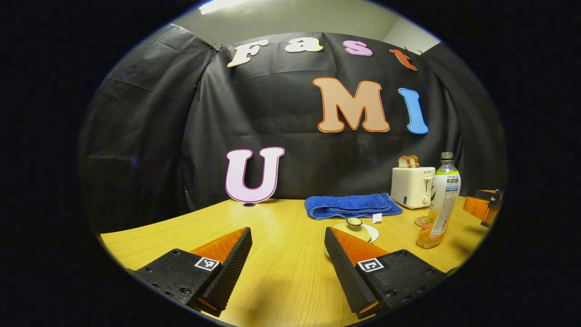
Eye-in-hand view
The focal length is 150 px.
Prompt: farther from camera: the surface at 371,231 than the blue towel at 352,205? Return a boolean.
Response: false

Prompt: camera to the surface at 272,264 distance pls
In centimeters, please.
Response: 19.8 centimeters

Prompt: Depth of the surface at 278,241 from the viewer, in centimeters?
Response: 28.9 centimeters

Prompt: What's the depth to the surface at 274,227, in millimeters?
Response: 372 millimeters

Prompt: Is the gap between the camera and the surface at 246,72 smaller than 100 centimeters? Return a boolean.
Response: true

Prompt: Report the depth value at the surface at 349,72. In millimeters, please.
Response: 567 millimeters

